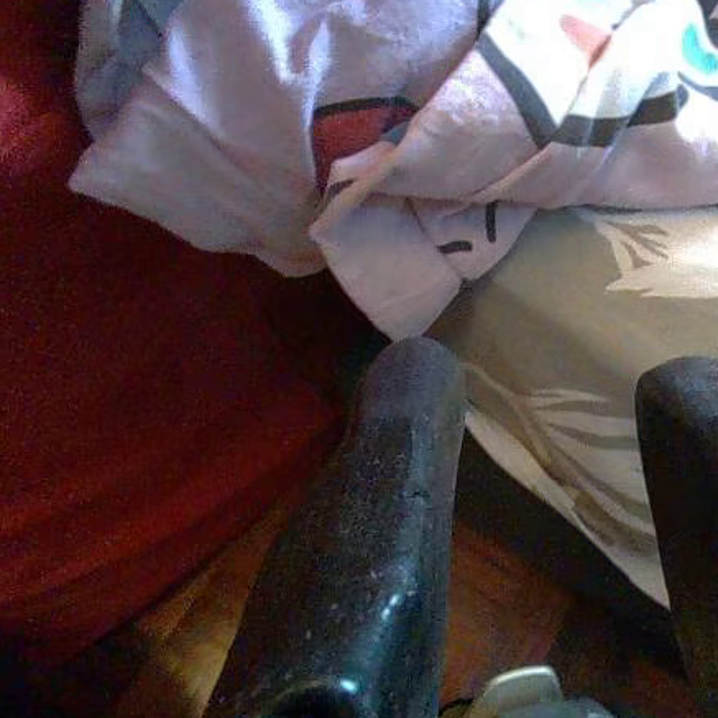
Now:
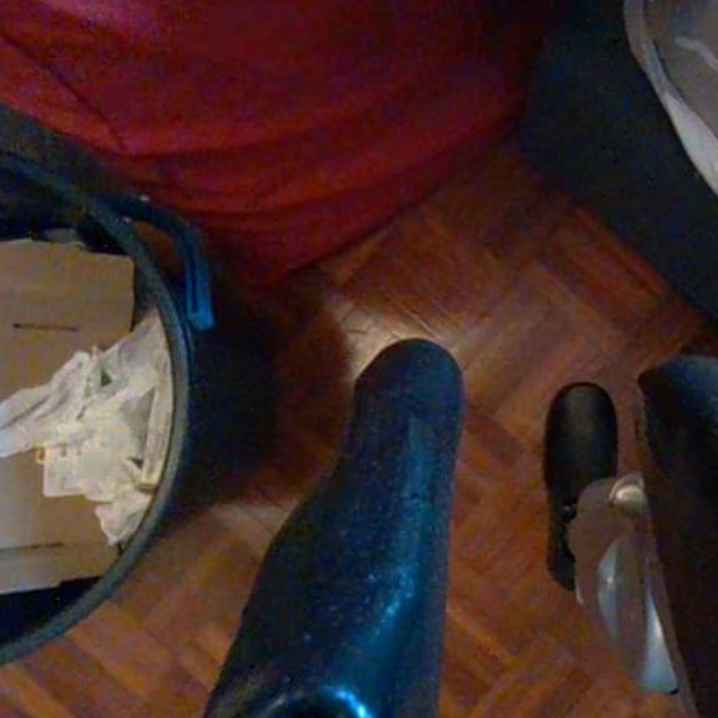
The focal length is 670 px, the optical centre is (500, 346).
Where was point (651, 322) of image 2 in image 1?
[518, 612]
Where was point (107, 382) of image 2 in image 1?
out of view
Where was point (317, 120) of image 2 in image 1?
[96, 488]
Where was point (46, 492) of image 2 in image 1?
out of view
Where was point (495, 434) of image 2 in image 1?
out of view
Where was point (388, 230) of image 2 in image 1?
[216, 566]
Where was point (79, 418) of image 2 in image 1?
out of view
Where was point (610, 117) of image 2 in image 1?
hidden
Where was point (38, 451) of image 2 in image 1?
out of view
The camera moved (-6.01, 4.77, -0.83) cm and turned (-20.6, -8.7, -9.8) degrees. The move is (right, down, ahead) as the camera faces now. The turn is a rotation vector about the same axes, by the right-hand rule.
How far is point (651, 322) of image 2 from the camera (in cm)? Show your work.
Same point in image 1: (518, 612)
Lens distortion: small
Without the rotation = (518, 612) rotated by (20.6, 8.7, 9.8) degrees = (593, 368)
Disparity in x = 593 - 651 = -58 px
Pixels from centre = 593 - 500 = 93 px
Depth = (focal length * move right - pixels from centre * move ahead) / disparity = (670 * (-6.01) - 93 * (-0.83)) / (-58) = (-4026.7 - (-77.19)) / (-58) = -3949.51 / (-58) = 68.1 cm
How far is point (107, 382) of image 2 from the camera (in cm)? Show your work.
Same point in image 1: out of view, so can't triangulate
Depth: about 52.9 cm
